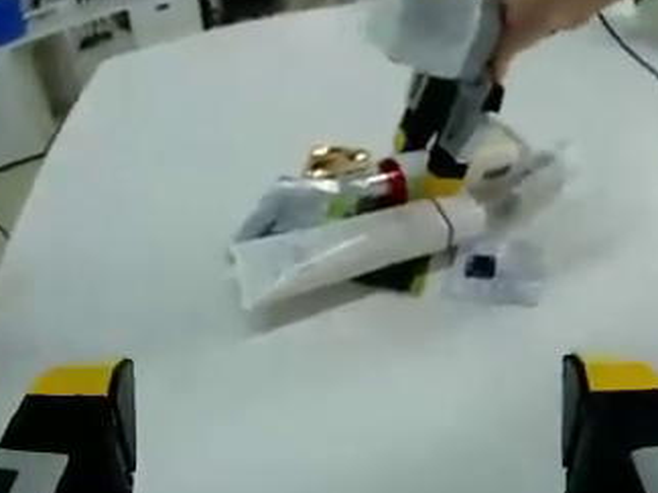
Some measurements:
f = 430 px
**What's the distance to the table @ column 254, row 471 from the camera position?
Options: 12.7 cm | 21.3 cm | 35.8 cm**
21.3 cm

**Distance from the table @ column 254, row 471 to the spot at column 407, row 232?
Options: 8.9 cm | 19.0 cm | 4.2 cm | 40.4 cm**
19.0 cm

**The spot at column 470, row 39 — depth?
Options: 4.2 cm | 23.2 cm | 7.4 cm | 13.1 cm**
23.2 cm

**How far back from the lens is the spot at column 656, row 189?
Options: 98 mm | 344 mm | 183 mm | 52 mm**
344 mm

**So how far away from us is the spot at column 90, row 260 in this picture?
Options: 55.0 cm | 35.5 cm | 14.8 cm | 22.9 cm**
35.5 cm

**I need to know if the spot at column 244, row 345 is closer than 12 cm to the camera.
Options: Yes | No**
No

